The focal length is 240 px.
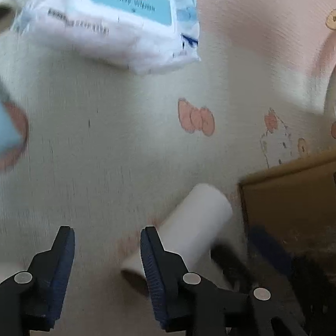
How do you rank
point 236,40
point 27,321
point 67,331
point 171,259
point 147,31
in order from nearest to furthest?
point 27,321 < point 171,259 < point 67,331 < point 147,31 < point 236,40

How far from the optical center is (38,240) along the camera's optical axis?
0.13 meters

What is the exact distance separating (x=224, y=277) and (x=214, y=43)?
0.959ft

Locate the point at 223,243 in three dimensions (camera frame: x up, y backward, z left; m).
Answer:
(-0.076, -0.236, -0.060)

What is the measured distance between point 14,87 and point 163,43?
0.418 ft

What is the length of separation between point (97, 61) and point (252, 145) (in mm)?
219

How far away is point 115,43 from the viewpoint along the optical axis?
0.546 feet

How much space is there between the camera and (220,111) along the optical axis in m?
0.27

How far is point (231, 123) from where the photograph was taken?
282mm

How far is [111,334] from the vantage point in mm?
149

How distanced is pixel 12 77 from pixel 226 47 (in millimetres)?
292

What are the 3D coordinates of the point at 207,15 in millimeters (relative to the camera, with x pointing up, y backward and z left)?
(214, -290, -70)

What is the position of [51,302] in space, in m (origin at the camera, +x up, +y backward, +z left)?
(-0.045, -0.063, 0.036)

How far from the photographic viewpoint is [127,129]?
0.623ft

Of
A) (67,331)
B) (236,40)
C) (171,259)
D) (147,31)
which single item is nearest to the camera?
(171,259)

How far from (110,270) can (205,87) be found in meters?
0.21

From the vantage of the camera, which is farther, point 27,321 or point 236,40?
point 236,40

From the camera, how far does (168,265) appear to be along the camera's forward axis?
3.43 inches

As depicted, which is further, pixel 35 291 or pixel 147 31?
pixel 147 31

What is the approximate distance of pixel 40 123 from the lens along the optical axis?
0.483 feet

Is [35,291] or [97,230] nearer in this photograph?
[35,291]

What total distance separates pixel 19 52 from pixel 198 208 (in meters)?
0.19

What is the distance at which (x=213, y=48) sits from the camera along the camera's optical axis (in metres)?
0.29
